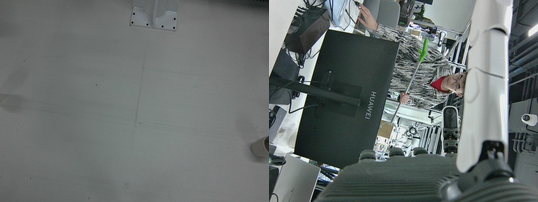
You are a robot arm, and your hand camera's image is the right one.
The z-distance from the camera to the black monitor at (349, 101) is 690 mm.
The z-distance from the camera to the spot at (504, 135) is 94 mm.
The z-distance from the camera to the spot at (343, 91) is 766 mm.
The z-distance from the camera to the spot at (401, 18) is 2714 mm.
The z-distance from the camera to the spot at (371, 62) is 769 mm.
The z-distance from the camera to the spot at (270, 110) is 719 mm.
